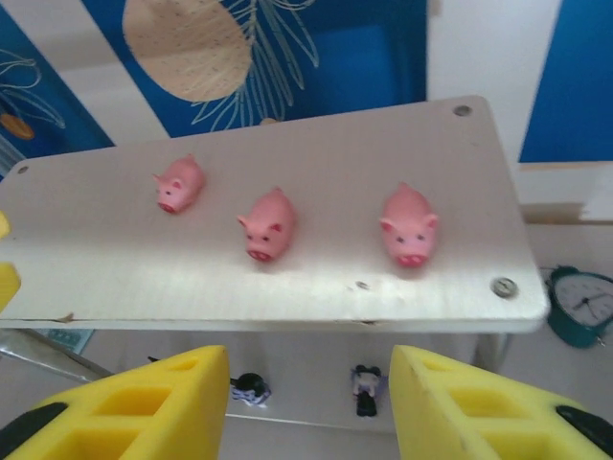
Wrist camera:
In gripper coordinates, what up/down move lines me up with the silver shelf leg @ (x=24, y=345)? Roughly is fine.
22 cm down

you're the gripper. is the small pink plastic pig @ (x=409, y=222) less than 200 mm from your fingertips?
yes

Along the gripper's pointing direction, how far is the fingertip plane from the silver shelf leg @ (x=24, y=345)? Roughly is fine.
approx. 23 cm

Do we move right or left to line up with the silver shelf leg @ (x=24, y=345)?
left

